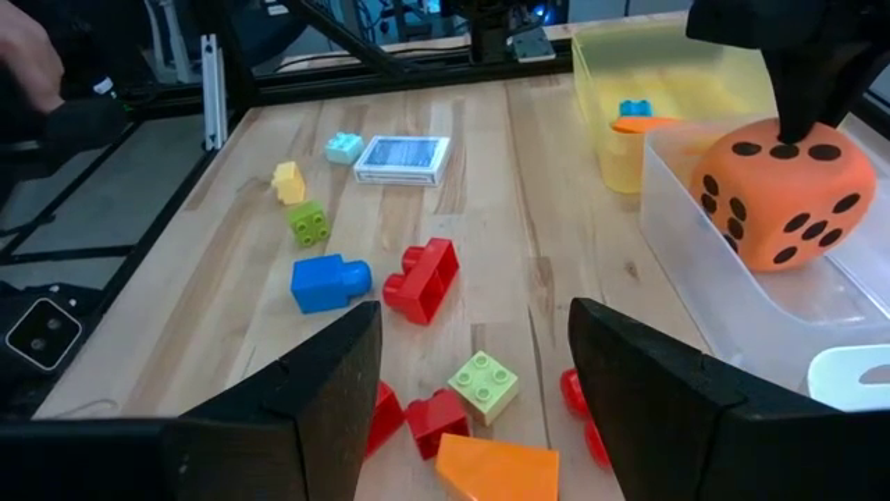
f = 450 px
Input: Which way and how far, horizontally and vertically, to line the fingers up with the orange block near (490, 471)?
Output: 14mm right; 131mm down
Input: What side-to-side motion aligns the claw with the orange dotted die?
Output: 202mm right
Input: vertical offset of the light green block near (483, 382) from the tool axis in the gripper frame?
Output: 120mm down
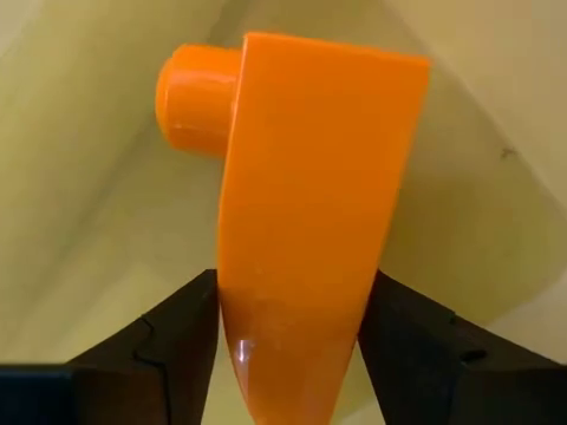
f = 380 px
Input: vertical offset of the orange wedge-shaped block from the tool axis in the gripper frame?
Output: 50mm up
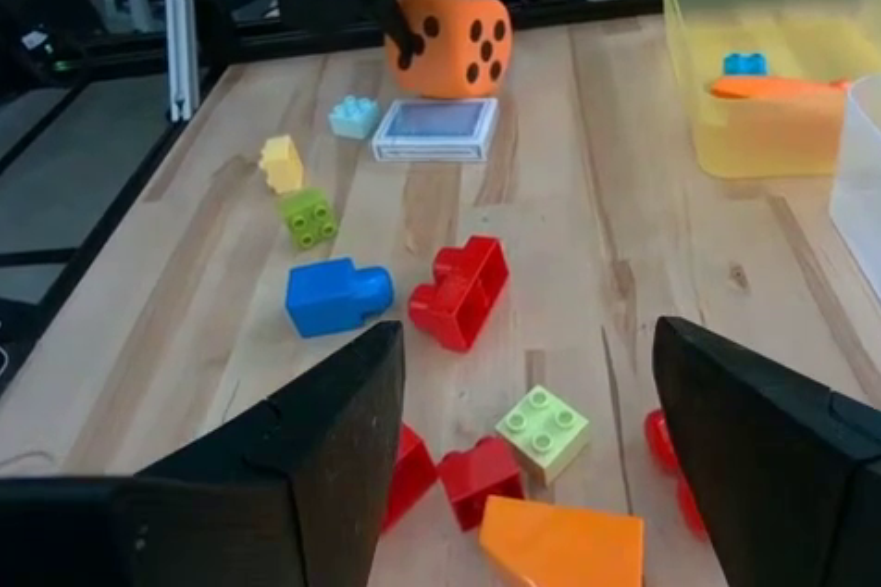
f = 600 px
Input: vertical offset of the green block near (545, 426) from the tool axis in the gripper frame?
Output: 118mm down
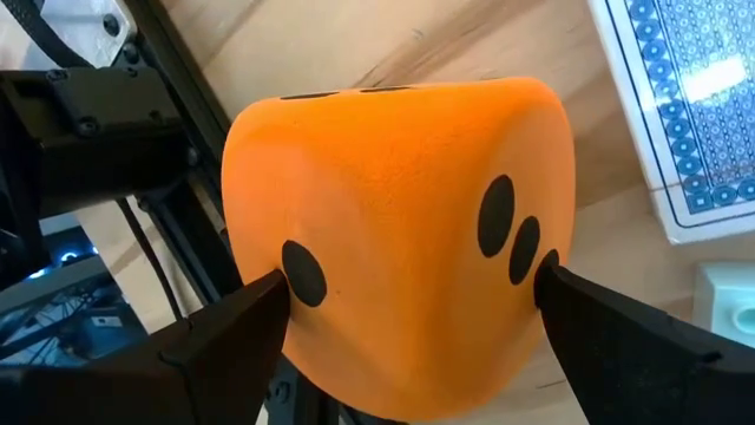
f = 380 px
Input: vertical offset of the blue-backed card deck from the tool axis in the gripper frame?
Output: 64mm up
